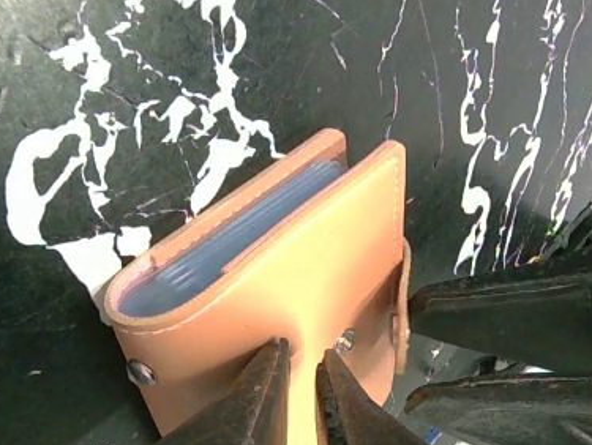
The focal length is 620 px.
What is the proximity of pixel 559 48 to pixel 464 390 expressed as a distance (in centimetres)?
15.5

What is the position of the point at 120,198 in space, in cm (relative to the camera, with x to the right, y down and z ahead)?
(-3.2, -0.4, 11.4)

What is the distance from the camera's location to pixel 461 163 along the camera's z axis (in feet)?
0.726

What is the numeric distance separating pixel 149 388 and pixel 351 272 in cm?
5.5

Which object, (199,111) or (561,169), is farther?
(561,169)

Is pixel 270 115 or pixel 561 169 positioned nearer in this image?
pixel 270 115

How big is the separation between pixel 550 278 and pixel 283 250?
0.080 m

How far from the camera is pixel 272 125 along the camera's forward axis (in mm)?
138

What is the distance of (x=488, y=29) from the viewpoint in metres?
0.193

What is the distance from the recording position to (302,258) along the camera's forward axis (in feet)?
0.431

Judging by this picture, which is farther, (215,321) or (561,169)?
(561,169)

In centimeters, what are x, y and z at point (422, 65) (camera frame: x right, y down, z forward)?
(3.5, -4.3, 17.3)

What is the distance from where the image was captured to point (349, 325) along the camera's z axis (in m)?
0.163

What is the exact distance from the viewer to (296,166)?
0.473ft

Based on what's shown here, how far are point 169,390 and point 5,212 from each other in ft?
0.161

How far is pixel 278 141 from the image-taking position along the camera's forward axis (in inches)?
5.55

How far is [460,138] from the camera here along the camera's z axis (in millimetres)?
211

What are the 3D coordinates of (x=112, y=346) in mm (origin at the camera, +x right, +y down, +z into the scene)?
(-38, 26, 128)

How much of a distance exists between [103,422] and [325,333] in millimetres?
57

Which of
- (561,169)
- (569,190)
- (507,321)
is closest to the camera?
(507,321)

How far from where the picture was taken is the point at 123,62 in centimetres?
10.4

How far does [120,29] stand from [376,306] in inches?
3.99

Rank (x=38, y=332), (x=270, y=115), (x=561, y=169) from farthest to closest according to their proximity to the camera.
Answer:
(x=561, y=169) → (x=270, y=115) → (x=38, y=332)
